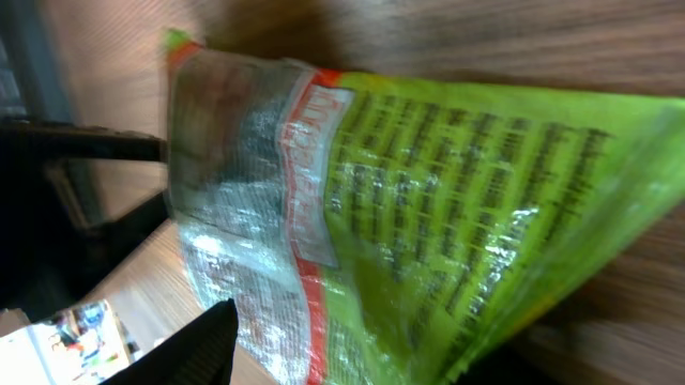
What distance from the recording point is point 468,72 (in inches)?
2.92

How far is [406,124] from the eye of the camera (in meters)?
0.08

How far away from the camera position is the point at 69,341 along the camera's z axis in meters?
1.89

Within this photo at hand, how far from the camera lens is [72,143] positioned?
4.69 inches

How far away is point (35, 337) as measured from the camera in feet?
6.34

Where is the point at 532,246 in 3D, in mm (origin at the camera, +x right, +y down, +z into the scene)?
(36, 10, 64)

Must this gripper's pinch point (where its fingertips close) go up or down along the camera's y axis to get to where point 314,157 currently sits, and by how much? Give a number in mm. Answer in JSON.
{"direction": "up", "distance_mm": 44}

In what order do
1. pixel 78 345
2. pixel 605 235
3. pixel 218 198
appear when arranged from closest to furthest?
pixel 605 235 < pixel 218 198 < pixel 78 345

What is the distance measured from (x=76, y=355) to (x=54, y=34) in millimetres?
2217

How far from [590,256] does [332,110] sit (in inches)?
2.55

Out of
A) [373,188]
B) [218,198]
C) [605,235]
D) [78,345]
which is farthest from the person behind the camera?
[78,345]

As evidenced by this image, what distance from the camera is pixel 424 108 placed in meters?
0.08

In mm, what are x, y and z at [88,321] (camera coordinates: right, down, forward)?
(-1287, 667, 1762)

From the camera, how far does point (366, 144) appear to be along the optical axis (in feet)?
0.28

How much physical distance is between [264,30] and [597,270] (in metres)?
0.12

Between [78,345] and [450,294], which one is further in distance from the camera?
[78,345]

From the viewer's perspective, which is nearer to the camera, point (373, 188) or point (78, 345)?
point (373, 188)

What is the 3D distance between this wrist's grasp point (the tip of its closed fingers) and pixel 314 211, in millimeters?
30

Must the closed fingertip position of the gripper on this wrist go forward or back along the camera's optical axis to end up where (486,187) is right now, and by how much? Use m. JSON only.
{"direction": "back", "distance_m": 0.027}

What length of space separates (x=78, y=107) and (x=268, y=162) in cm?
39.0

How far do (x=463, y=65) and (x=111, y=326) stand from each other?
2136 mm

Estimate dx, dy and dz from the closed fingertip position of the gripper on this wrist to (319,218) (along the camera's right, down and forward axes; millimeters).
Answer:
(-5, -27, 1)

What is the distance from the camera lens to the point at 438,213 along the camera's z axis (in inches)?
2.93

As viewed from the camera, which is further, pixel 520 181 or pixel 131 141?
pixel 131 141

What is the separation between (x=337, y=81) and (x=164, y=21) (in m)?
0.13

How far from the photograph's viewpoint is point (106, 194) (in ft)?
1.30

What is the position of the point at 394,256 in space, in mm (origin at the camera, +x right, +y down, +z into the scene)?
(13, 15, 82)
